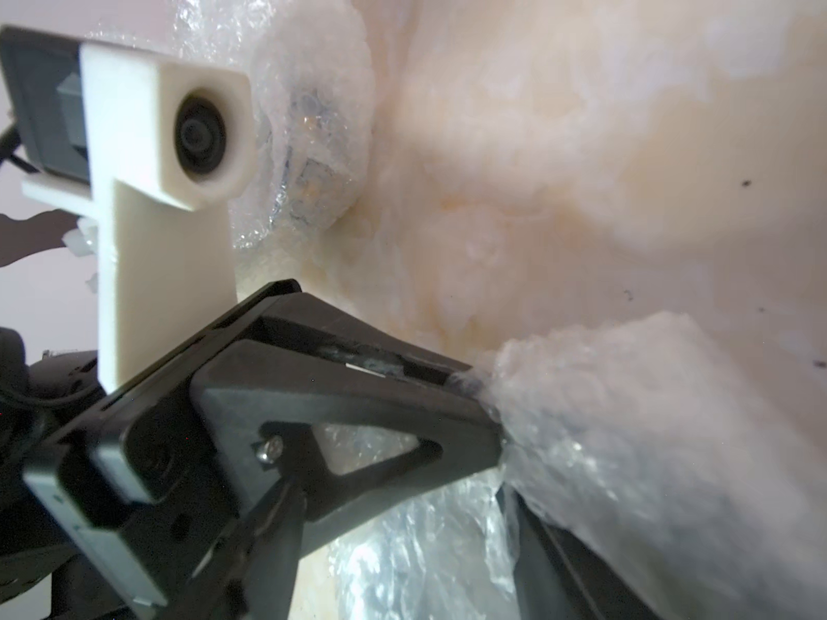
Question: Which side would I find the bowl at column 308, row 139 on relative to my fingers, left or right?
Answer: left

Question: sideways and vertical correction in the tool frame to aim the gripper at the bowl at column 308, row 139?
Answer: 4.8 centimetres to the left; 7.8 centimetres up

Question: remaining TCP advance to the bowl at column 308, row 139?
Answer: 11.8 centimetres

